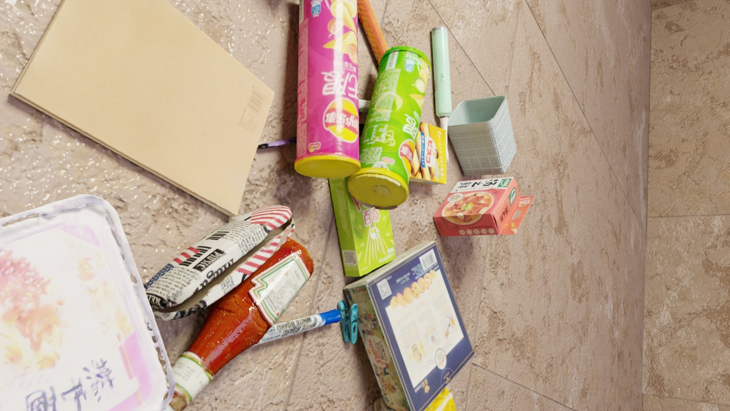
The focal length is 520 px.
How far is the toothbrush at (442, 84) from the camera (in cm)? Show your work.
Opposite edges: (439, 26), (445, 131)
Real size parallel to the image plane ≈ 17.2 cm
Apparent size = √((445 − 439)² + (131 − 26)²) = 105 px
Distance = focal length × real size ÷ apparent size = 520 × 17.2 ÷ 105 = 85.2 cm
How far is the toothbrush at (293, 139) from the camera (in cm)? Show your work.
Opposite edges: (257, 146), (363, 127)
Real size parallel to the image plane ≈ 12.8 cm
Apparent size = √((363 − 257)² + (146 − 127)²) = 108 px
Distance = focal length × real size ÷ apparent size = 520 × 12.8 ÷ 108 = 61.6 cm
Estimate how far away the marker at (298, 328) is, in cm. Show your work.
Opposite edges: (263, 335), (340, 313)
Real size parallel to the image plane ≈ 8.7 cm
Apparent size = √((340 − 263)² + (335 − 313)²) = 80 px
Distance = focal length × real size ÷ apparent size = 520 × 8.7 ÷ 80 = 56.5 cm
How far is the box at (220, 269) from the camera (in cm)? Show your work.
Opposite edges: (151, 307), (291, 214)
Real size parallel to the image plane ≈ 15.4 cm
Apparent size = √((291 − 151)² + (307 − 214)²) = 168 px
Distance = focal length × real size ÷ apparent size = 520 × 15.4 ÷ 168 = 47.7 cm
